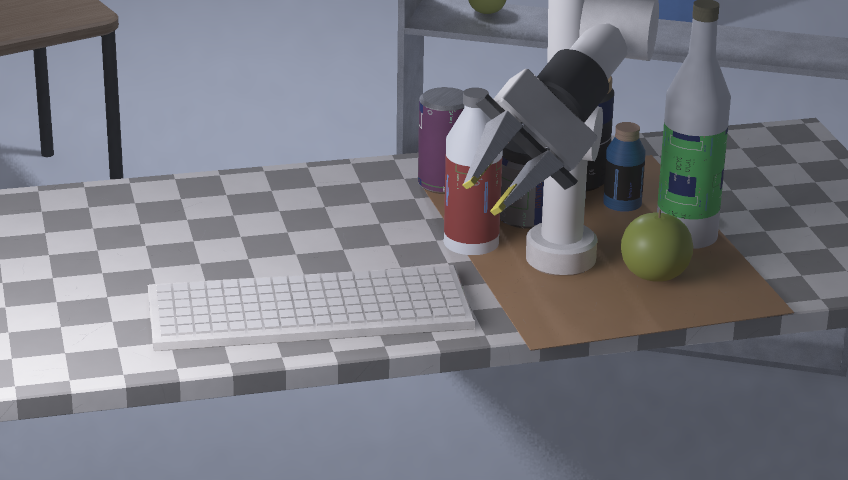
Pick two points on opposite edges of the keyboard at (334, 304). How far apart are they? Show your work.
True size ≈ 35.6 cm
Edges: (150, 317), (465, 296)
Size in pixels = √((465 - 150)² + (317 - 296)²) = 316 px
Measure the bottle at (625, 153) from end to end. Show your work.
True size ≈ 11.2 cm
Edges: (622, 210), (628, 122)
Size in pixels = √((628 - 622)² + (210 - 122)²) = 88 px
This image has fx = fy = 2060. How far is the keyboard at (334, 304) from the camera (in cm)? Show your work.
Distance from the camera = focal length × true size / size in pixels = 2060 × 35.6 / 316 = 232.1 cm
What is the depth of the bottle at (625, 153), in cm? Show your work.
Distance from the camera = focal length × true size / size in pixels = 2060 × 11.2 / 88 = 262.2 cm
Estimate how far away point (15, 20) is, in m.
4.067
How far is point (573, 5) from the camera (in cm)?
224.9
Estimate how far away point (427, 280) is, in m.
2.375
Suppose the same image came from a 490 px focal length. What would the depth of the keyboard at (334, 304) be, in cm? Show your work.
Distance from the camera = focal length × true size / size in pixels = 490 × 35.6 / 316 = 55.2 cm
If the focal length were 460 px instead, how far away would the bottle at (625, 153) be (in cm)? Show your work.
Distance from the camera = focal length × true size / size in pixels = 460 × 11.2 / 88 = 58.5 cm
